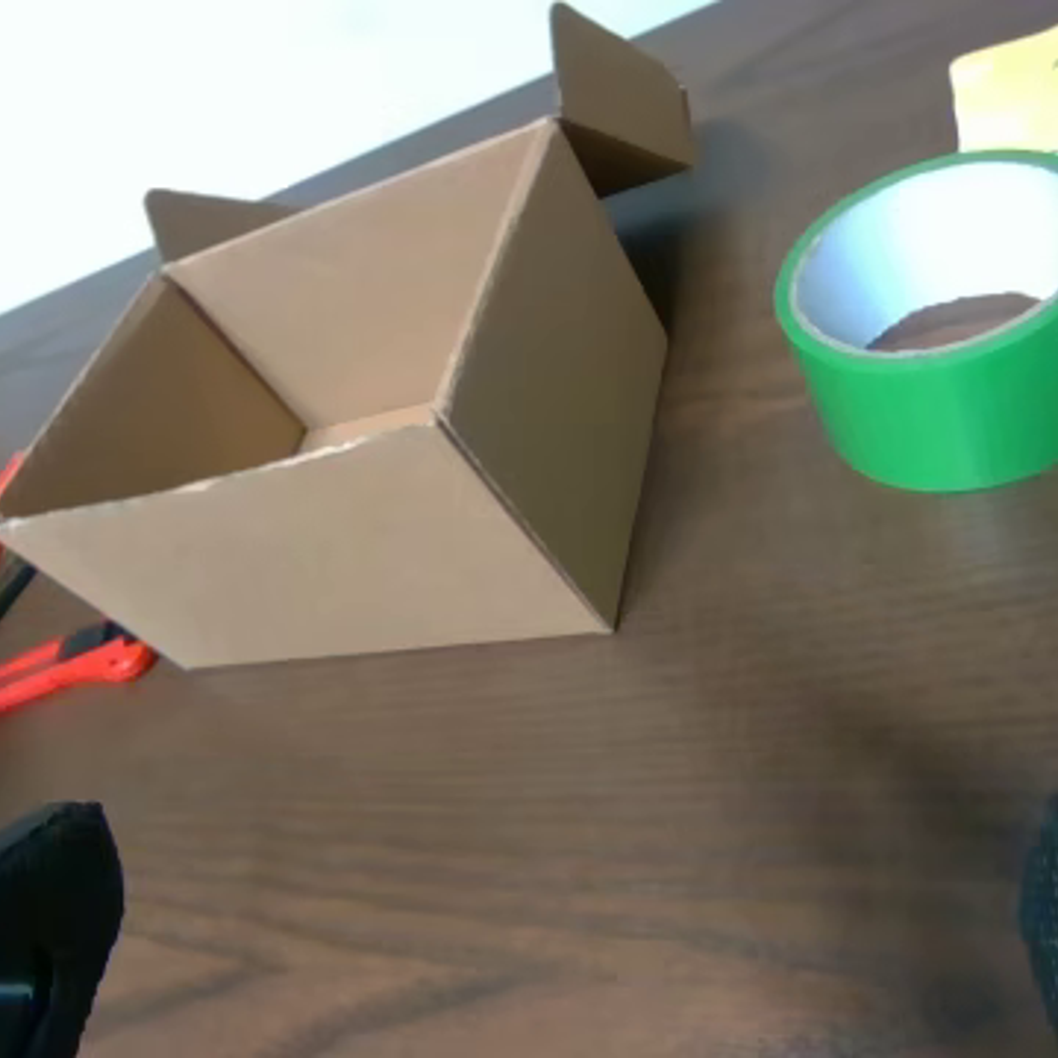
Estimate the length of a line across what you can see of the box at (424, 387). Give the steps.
Physical span: about 28.0 cm
Opposite edges: (234, 663), (651, 59)
Span in pixels = sqrt((651 - 234)^2 + (663 - 59)^2) = 734 px
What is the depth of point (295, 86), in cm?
63.1
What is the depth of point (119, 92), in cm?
65.8
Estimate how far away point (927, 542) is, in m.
0.261
